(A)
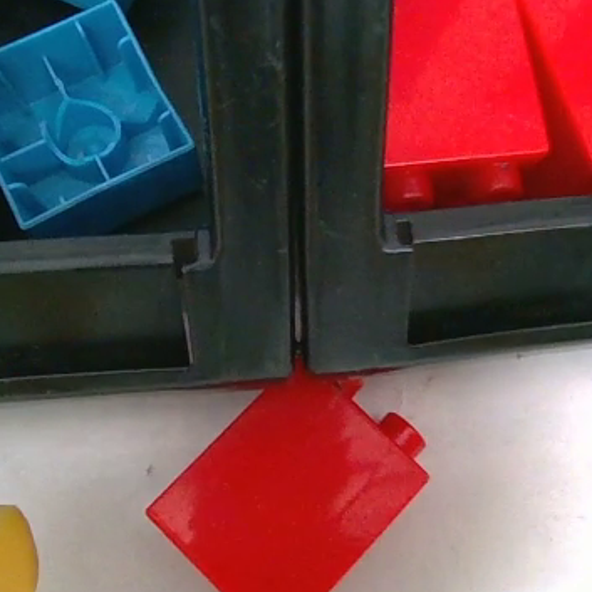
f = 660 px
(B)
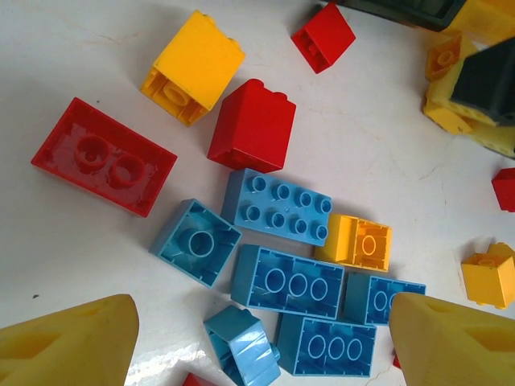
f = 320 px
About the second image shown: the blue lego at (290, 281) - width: 1.2 inches
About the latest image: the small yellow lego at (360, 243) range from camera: 8.2 inches
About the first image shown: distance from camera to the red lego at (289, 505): 4.4 inches
